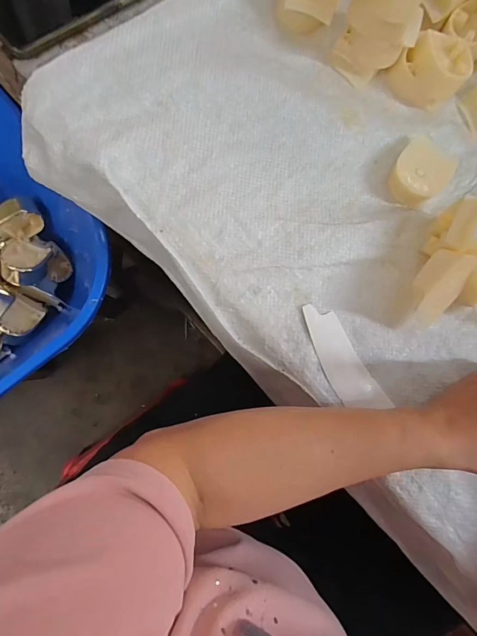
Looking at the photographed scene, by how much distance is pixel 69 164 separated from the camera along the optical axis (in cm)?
31.2

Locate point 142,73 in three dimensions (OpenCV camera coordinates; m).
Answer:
(-0.083, -0.211, 0.321)

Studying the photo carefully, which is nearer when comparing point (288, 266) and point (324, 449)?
point (324, 449)

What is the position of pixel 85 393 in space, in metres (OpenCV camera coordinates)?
(-0.397, 0.195, 0.965)

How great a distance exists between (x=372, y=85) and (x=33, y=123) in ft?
1.019

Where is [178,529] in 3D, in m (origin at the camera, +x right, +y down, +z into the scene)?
(-0.030, 0.104, 0.183)

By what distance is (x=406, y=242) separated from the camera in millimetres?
339

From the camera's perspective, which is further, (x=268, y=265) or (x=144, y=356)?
(x=144, y=356)

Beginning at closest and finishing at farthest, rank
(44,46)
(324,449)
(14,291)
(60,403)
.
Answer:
(324,449) < (44,46) < (14,291) < (60,403)

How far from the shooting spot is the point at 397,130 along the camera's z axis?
35.4 centimetres

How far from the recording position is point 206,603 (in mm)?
201

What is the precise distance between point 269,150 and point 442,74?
17.1cm

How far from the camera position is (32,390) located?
0.945 meters

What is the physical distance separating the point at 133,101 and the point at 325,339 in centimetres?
26.3

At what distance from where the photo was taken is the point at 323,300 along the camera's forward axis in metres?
0.324

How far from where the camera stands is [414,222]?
1.117 feet

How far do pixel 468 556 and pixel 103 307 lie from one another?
0.888 metres

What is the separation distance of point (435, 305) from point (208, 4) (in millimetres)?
344

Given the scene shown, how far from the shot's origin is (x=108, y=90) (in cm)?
31.7

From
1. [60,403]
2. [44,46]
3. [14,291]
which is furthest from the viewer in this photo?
[60,403]

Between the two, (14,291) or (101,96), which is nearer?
(101,96)

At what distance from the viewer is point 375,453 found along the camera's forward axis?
239mm

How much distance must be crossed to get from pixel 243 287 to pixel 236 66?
0.666 feet
